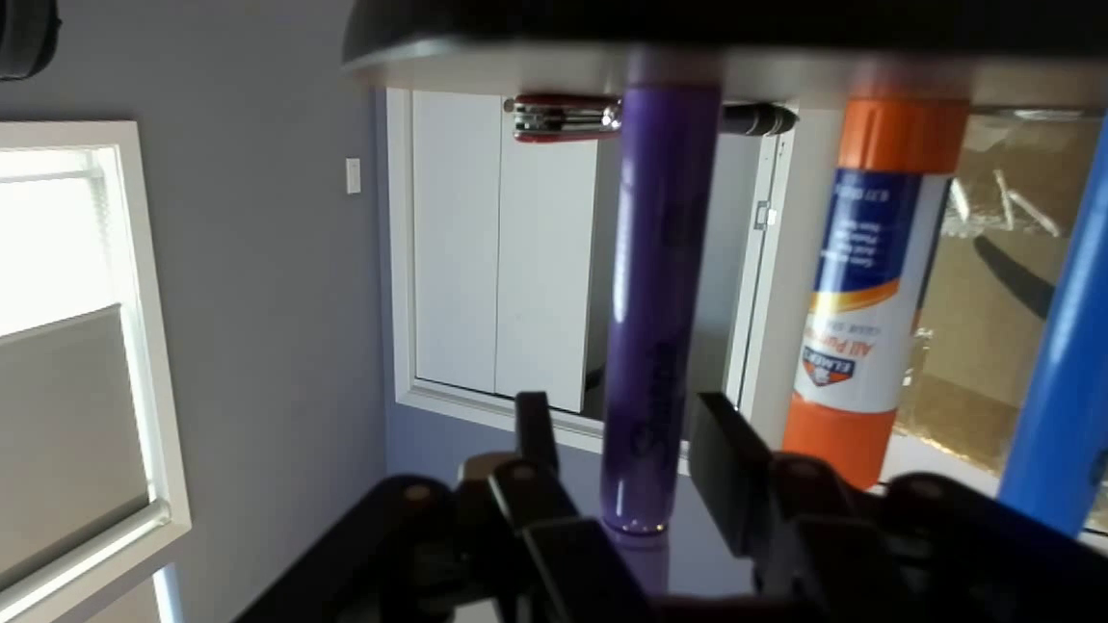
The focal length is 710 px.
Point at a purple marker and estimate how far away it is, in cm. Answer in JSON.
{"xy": [669, 133], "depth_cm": 12.0}
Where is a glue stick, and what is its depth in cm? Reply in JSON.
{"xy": [900, 145], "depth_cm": 16.7}
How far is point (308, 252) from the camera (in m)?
2.283
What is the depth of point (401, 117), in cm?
249.6
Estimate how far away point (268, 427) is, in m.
2.225
